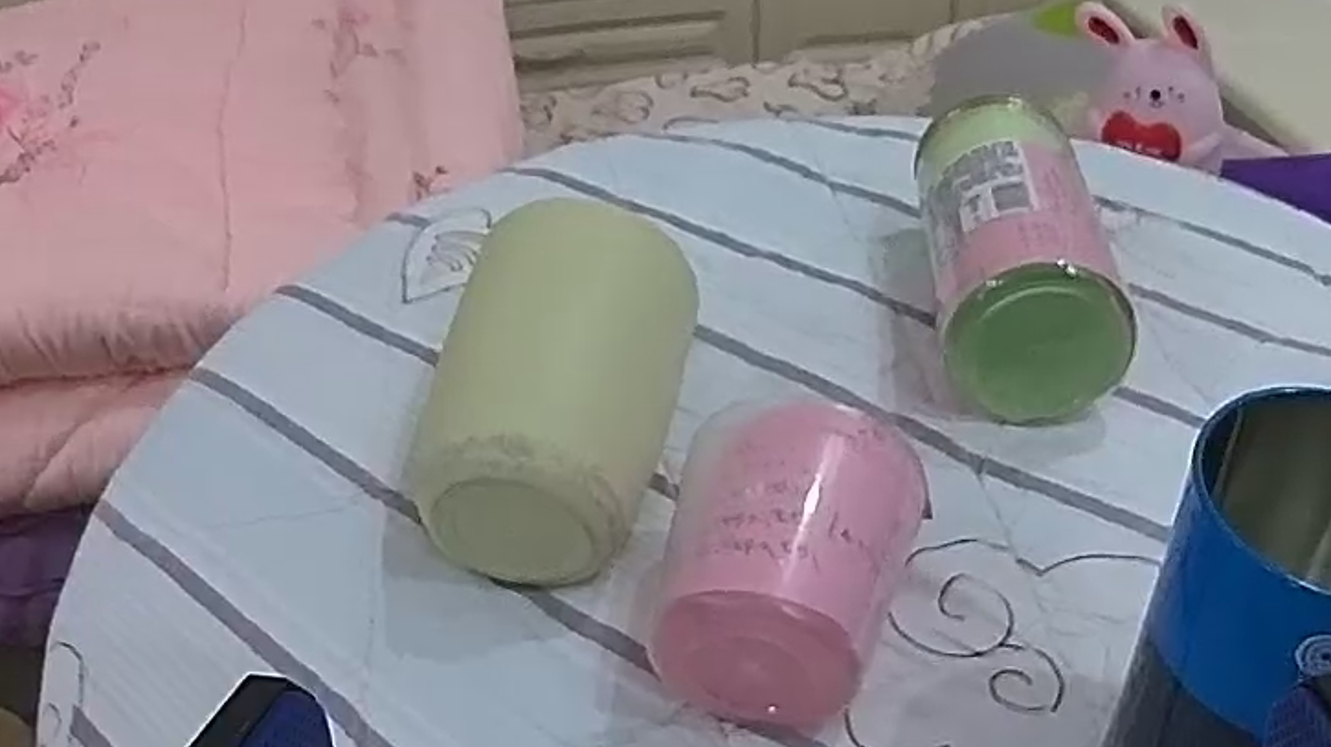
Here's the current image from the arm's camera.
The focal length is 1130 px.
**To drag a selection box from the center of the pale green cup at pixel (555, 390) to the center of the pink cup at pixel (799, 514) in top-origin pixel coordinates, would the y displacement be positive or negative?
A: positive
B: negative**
A: positive

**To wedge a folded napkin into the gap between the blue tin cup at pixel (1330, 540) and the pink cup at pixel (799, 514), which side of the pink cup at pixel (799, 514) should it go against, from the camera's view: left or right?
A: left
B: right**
B: right

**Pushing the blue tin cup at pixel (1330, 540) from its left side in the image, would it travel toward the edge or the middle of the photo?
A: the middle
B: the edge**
B: the edge

